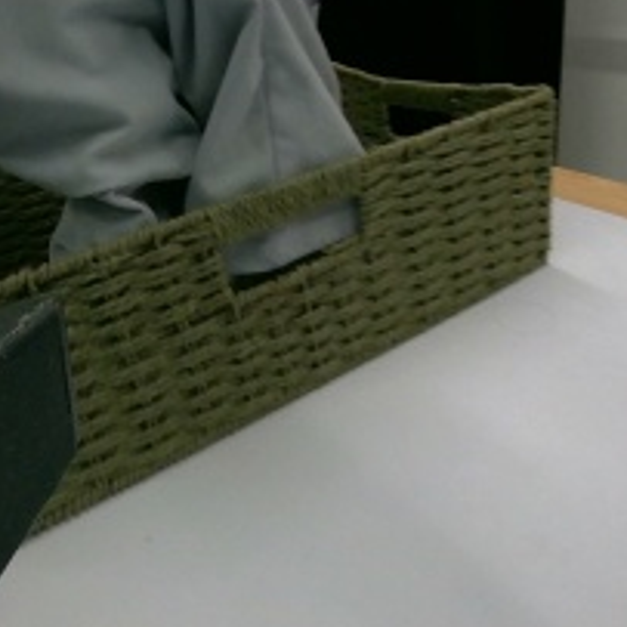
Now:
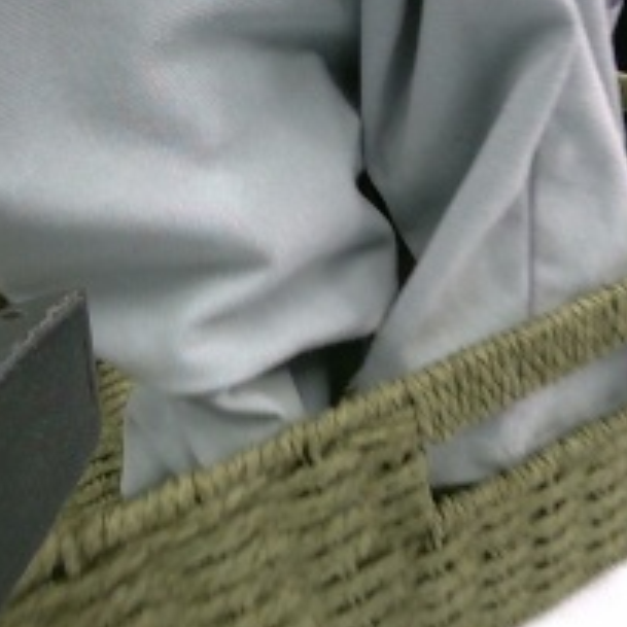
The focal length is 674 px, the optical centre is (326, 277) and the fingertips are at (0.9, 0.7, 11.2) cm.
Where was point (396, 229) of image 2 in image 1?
[198, 122]
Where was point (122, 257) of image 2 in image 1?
[55, 121]
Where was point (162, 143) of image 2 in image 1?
[70, 64]
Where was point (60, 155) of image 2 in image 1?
[24, 66]
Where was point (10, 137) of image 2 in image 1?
[0, 56]
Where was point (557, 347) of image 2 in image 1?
[291, 197]
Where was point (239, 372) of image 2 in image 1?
[117, 181]
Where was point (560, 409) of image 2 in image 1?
[300, 236]
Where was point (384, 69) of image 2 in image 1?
[181, 33]
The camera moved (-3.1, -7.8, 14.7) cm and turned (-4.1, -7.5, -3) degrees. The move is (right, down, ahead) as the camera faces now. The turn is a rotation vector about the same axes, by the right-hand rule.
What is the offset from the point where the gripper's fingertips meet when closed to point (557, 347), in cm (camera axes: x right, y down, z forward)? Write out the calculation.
Match in image 1: (291, 197)
Lens distortion: small
Corrected for the turn = (291, 197) rotated by (4.1, 7.5, 3) degrees = (385, 148)
Shift in y = 148 - 347 = -199 px
Pixels from centre = 148 - 277 = -129 px
Depth = (focal length × move down - pixels from centre × move ahead) / shift = (674 × (-7.8) - (-129) × 14.7) / (-199) = (-5257.2 - (-1896.3)) / (-199) = -3360.9 / (-199) = 16.9 cm
Right of the camera = (x - centre x) × depth / focal length = (557 - 326) × 16.9 / 674 = 5.8 cm
Down from the camera = (y - centre y) × depth / focal length = (347 - 277) × 16.9 / 674 = 1.8 cm
Offset = (right, down, depth) - fingertips = (5.8, 1.8, 16.9) - (0.9, 0.7, 11.2) = (4.9, 1.1, 5.7) cm
Is that point where the fingertips would close? no
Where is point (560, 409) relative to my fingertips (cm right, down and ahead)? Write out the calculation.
Match in image 1: (300, 236)
Lens distortion: small
Corrected for the turn = (300, 236) rotated by (4.1, 7.5, 3) degrees = (392, 188)
Shift in y = 188 - 409 = -221 px
Pixels from centre = 188 - 277 = -89 px
Depth = (focal length × move down - pixels from centre × move ahead) / shift = (674 × (-7.8) - (-89) × 14.7) / (-221) = (-5257.2 - (-1308.3)) / (-221) = -3948.9 / (-221) = 17.9 cm
Right of the camera = (x - centre x) × depth / focal length = (560 - 326) × 17.9 / 674 = 6.2 cm
Down from the camera = (y - centre y) × depth / focal length = (409 - 277) × 17.9 / 674 = 3.5 cm
Offset = (right, down, depth) - fingertips = (6.2, 3.5, 17.9) - (0.9, 0.7, 11.2) = (5.3, 2.8, 6.7) cm
Is that point where the fingertips would close? no
